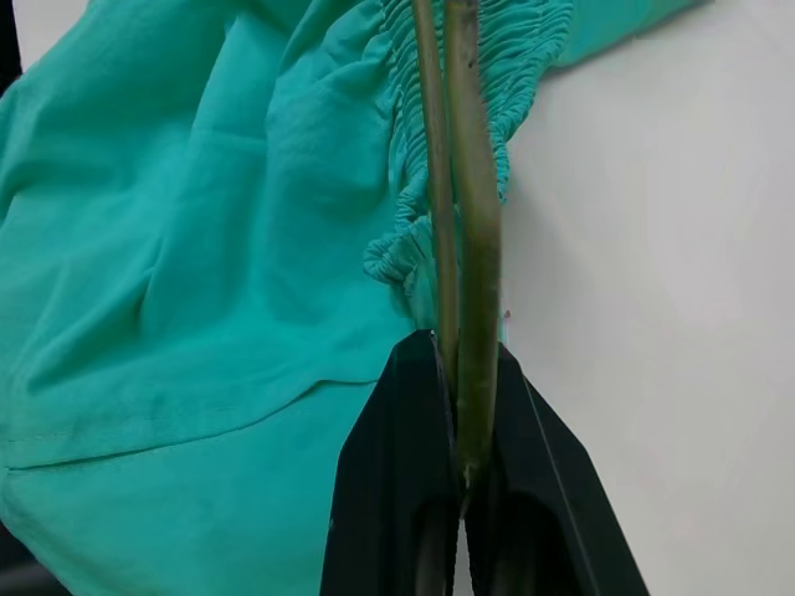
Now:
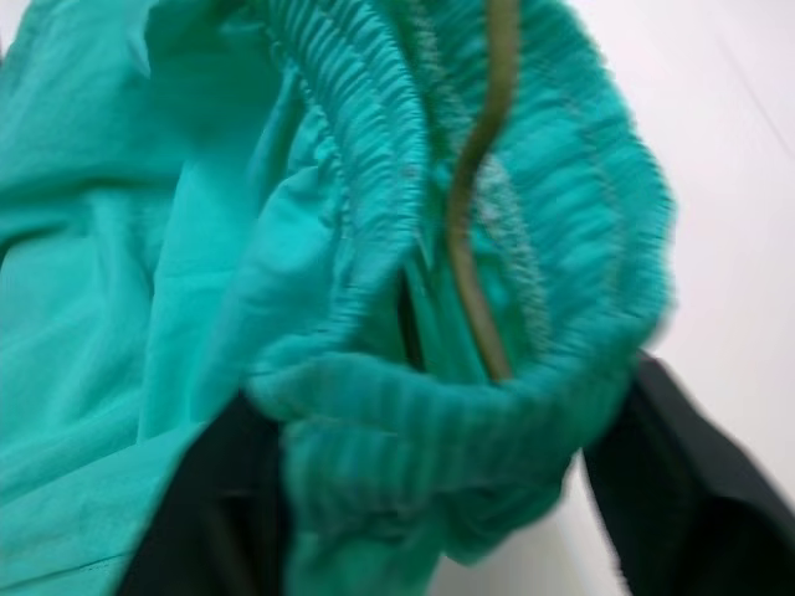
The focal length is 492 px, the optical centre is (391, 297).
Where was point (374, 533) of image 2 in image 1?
moved
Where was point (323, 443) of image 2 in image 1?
moved
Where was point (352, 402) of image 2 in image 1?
moved
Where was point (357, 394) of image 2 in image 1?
moved
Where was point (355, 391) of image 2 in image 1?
moved
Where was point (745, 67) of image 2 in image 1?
out of view
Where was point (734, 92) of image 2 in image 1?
out of view
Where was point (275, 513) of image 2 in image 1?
on the gripper
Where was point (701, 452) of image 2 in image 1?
on the gripper
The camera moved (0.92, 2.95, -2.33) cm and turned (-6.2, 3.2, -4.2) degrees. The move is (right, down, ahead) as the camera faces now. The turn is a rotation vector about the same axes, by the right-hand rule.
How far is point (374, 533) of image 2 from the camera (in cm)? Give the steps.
In image 1: it moved, so can't triangulate
Depth by eye ≈ 7.3 cm
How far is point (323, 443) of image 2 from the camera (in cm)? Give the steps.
In image 1: it moved, so can't triangulate
Depth by eye ≈ 6.3 cm
